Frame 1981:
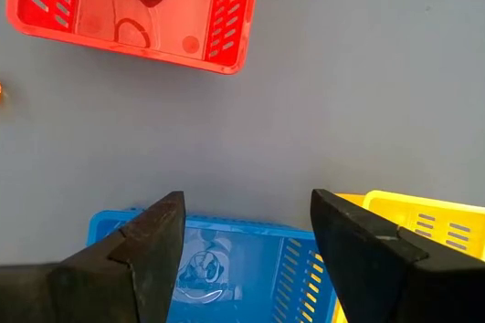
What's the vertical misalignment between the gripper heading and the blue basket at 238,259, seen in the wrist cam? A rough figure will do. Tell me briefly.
Just 99 mm down.
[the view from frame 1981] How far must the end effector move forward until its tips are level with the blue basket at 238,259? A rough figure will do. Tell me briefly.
Something like 90 mm.
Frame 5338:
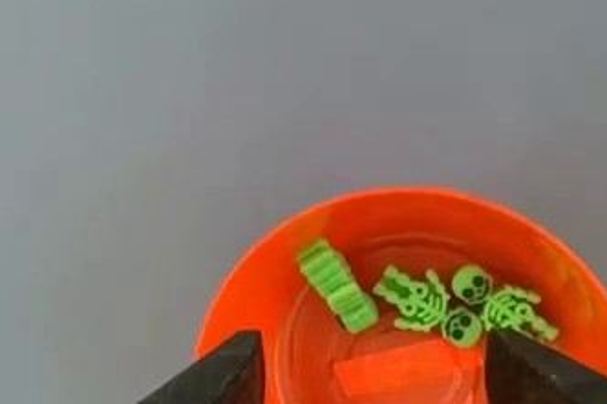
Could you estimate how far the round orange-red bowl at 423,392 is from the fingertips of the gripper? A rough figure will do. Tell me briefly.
95 mm.
